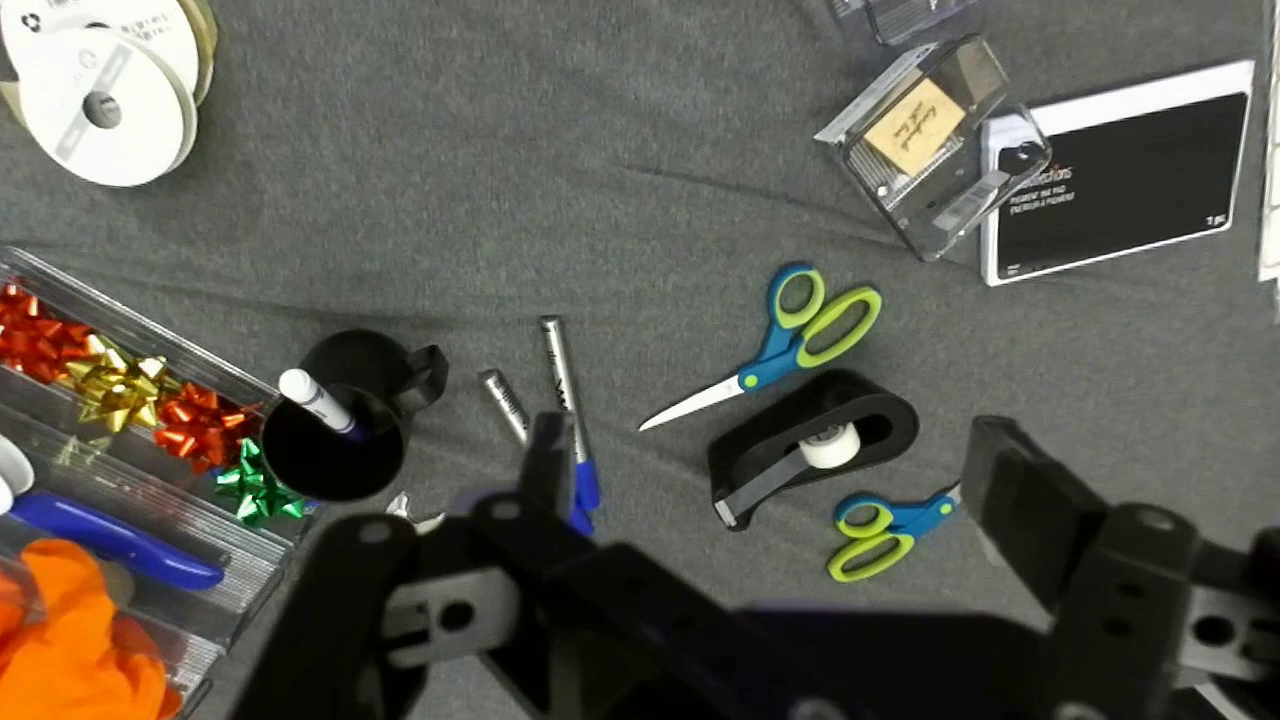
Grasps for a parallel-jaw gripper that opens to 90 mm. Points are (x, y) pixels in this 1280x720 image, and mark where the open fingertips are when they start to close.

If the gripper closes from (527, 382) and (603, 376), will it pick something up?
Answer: Yes

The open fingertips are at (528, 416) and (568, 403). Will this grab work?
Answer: No

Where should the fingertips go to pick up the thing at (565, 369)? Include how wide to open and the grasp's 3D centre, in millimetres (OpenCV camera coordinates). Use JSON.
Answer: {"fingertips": [[534, 361], [584, 351]], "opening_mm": 37, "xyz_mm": [-60, -5, 544]}

